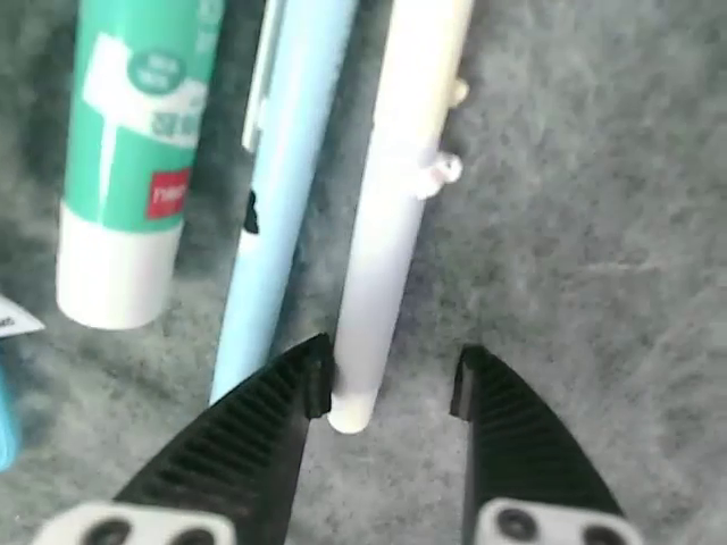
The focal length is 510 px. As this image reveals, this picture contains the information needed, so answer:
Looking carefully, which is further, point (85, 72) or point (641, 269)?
point (641, 269)

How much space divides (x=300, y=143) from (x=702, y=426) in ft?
0.384

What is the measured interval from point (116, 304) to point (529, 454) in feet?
0.259

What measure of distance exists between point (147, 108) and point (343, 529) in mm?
125

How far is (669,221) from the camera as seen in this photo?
0.101m

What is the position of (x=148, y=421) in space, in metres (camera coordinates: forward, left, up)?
(0.132, 0.058, -0.038)

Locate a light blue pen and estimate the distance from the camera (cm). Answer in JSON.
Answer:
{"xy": [285, 193], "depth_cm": 9.1}

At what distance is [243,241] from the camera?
0.098m

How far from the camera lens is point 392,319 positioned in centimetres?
10.8

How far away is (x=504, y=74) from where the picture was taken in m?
0.090

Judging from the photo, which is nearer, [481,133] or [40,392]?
[481,133]

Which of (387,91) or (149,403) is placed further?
(149,403)

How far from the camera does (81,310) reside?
0.314 feet

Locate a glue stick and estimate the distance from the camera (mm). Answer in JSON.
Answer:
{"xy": [130, 159], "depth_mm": 80}

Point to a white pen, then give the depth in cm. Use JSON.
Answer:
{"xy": [397, 193], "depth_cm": 9.1}

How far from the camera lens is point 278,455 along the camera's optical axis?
0.091 metres

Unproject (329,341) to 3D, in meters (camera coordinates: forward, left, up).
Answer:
(0.117, 0.010, -0.016)

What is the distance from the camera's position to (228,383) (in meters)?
0.116

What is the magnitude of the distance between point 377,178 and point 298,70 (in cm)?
2.3

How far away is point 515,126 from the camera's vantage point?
0.094 meters
